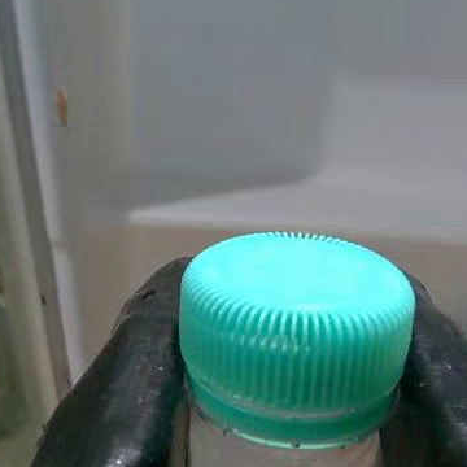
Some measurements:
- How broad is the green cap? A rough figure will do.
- 3 centimetres
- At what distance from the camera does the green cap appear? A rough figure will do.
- 6 centimetres
